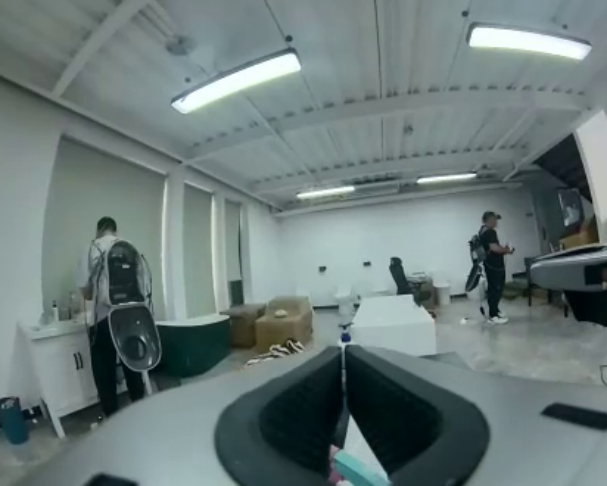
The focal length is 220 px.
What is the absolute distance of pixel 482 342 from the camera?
202.4 centimetres

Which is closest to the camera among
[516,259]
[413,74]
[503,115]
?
[413,74]

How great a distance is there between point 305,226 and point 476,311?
3.822m

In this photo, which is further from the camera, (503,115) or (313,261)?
(313,261)

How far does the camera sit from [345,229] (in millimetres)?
4686

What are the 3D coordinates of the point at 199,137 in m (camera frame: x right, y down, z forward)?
(-1.428, -1.390, 2.729)

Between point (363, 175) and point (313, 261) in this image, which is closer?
point (363, 175)

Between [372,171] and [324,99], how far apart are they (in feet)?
6.246

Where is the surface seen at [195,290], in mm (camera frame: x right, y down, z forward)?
(-1652, 731, 3264)

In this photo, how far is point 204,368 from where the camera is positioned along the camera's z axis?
2.352 m

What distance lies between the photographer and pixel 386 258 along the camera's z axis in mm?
4439

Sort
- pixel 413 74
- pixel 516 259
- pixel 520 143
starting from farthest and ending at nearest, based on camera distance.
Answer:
pixel 516 259 > pixel 520 143 > pixel 413 74

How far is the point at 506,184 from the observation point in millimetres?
3588

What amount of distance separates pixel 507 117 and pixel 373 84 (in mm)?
2094

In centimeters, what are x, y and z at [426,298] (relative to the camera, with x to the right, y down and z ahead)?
(225.3, 106.1, 368.5)

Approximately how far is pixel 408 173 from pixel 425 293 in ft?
7.836

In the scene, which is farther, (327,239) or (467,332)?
(327,239)

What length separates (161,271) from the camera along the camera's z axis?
2.801 metres

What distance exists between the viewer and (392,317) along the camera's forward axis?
201.5 centimetres

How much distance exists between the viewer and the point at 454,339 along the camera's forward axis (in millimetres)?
2350

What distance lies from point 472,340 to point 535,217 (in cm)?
391.9

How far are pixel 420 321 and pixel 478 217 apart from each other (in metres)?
3.755

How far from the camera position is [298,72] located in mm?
1742
